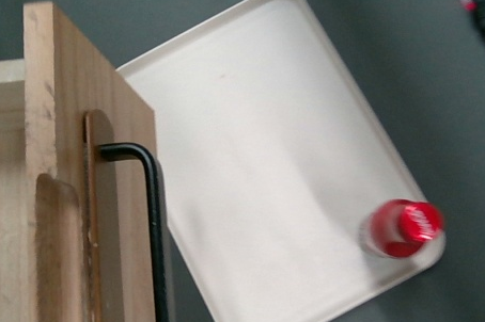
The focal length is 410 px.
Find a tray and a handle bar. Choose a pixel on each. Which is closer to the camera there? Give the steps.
Tray: pixel (272, 177), depth ~ 48.3 cm
Handle bar: pixel (155, 262), depth ~ 18.3 cm
Depths: 18.3 < 48.3
Closer to the camera: handle bar
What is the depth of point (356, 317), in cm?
45.8
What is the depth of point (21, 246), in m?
0.247
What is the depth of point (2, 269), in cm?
24.6
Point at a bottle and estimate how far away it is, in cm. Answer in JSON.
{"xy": [405, 228], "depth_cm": 29.1}
